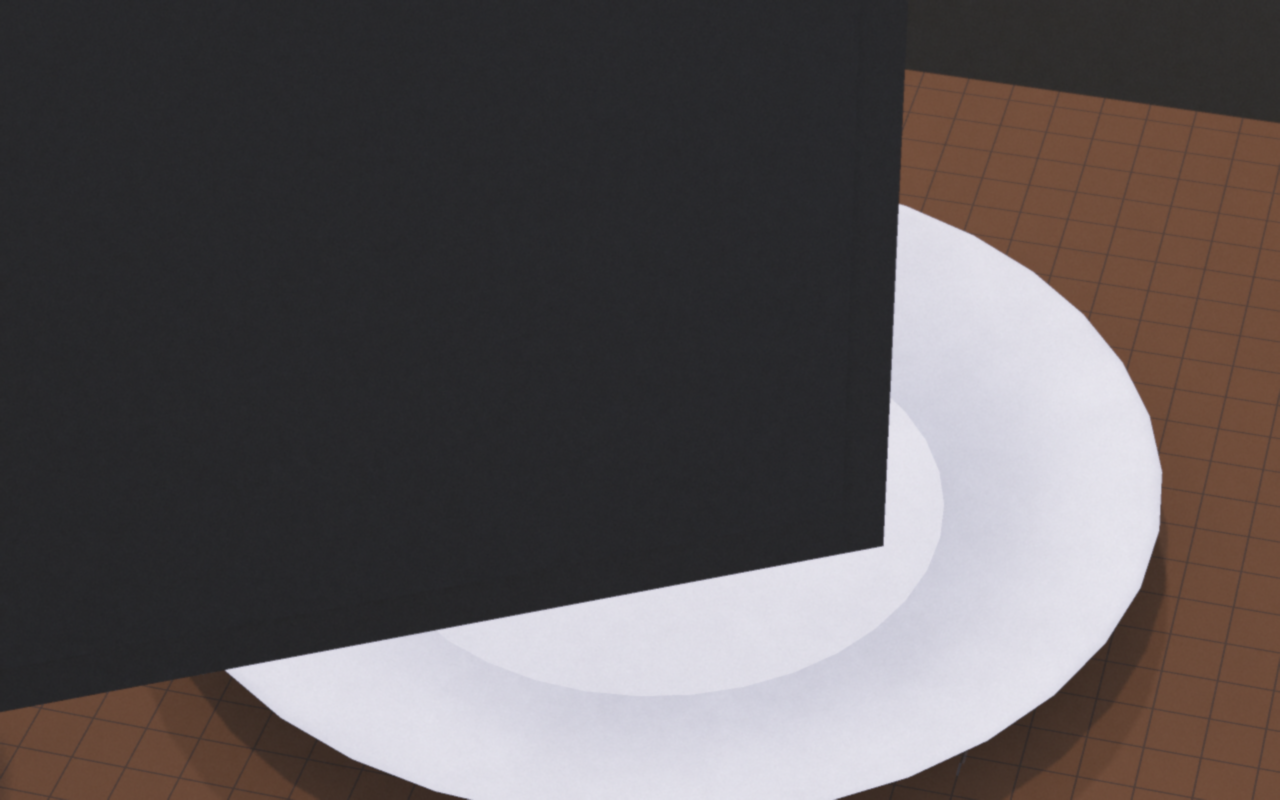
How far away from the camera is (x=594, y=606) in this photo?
2.944ft

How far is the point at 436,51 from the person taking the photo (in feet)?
1.98

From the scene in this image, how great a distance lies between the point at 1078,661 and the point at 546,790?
0.13 metres

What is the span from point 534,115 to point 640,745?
0.27m

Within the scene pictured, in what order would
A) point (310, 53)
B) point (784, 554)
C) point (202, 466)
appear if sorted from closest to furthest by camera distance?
point (310, 53)
point (202, 466)
point (784, 554)

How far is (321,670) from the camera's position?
866 mm

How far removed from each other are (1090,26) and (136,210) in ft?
2.63

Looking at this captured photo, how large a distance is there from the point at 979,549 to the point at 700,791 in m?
0.12

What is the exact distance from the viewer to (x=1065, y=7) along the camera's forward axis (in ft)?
4.45

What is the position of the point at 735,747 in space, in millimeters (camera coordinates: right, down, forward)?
(23, 82, 847)

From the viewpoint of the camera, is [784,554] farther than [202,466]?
Yes

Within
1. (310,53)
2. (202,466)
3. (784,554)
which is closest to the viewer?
(310,53)

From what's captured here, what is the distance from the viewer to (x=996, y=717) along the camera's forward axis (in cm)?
84.7

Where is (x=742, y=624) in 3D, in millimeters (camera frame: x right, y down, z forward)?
(25, 56, 892)

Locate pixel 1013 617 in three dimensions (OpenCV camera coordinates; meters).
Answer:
(0.092, 0.053, 0.881)

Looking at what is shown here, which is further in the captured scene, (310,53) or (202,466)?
(202,466)

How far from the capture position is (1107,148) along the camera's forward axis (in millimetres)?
1056

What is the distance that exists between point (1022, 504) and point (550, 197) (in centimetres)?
31.5

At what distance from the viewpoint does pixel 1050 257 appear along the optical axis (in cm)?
101.5

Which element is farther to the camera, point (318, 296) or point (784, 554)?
point (784, 554)

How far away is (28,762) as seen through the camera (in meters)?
0.86

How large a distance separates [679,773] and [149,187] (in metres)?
0.28

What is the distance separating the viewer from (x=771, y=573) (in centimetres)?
90.6
